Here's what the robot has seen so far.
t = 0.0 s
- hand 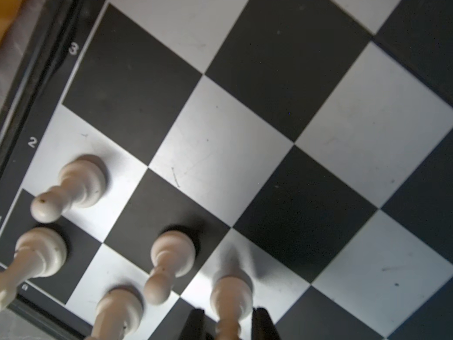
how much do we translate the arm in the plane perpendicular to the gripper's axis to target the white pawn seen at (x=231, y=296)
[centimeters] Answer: 0.2 centimetres right; 0.1 centimetres up
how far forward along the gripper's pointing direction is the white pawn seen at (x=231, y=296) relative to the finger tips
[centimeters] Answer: 0.9 centimetres
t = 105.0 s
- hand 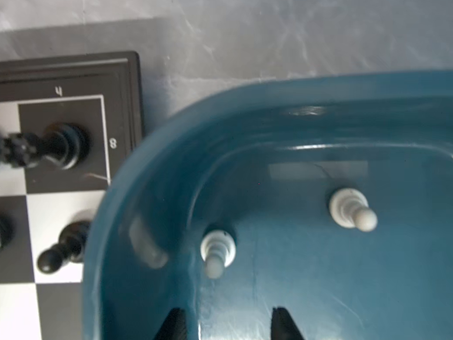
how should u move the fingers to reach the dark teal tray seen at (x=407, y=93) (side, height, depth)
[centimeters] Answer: 4.1 centimetres right; 7.0 centimetres up; 0.3 centimetres forward
